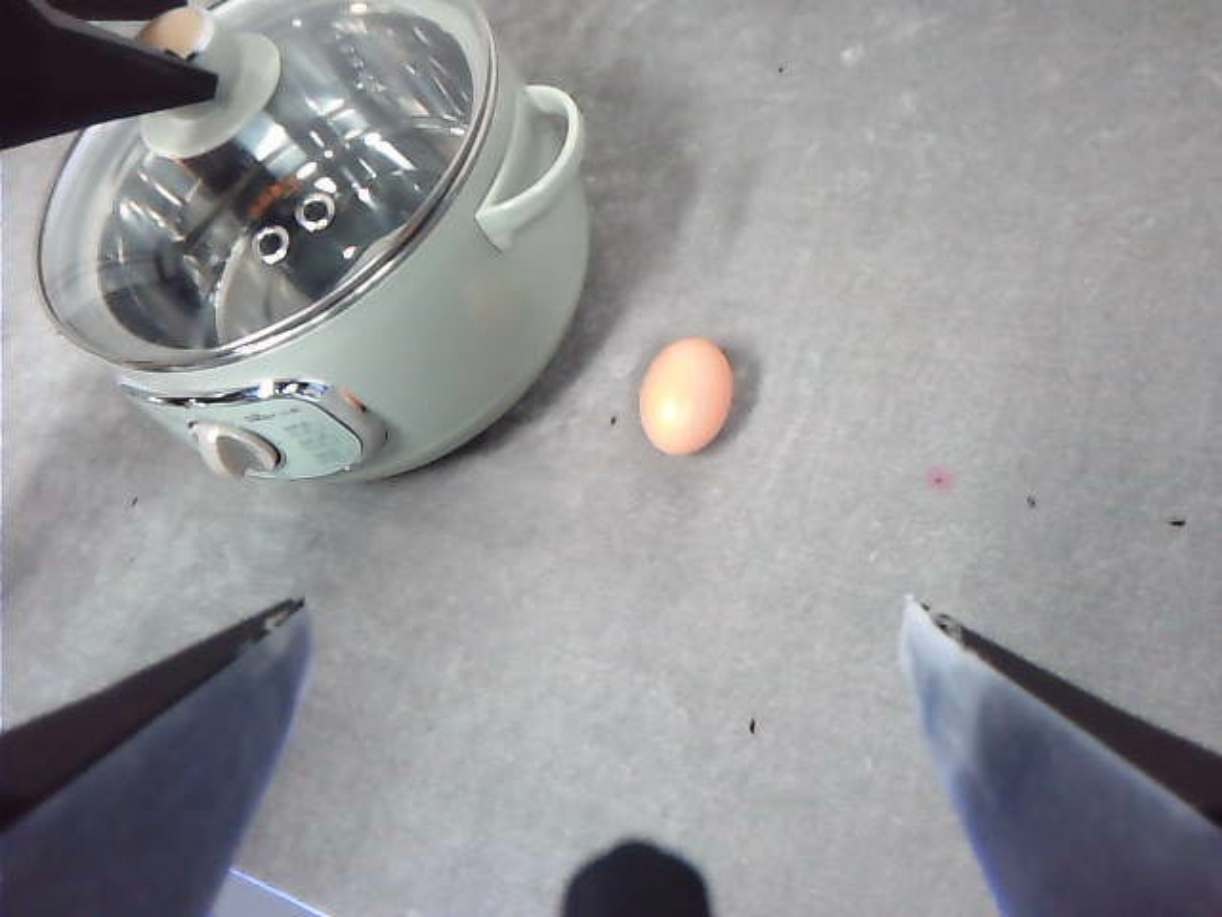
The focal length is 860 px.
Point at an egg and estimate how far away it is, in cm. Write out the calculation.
Pixel: (686, 396)
Edges: (686, 339), (686, 455)
Apparent size = 455 - 339 = 116 px
Real size ≈ 5.5 cm
Depth = focal length * real size / apparent size = 860 * 5.5 / 116 = 40.8 cm
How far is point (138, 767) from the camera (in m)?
0.08
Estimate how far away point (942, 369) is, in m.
0.39
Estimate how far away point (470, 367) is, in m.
0.40
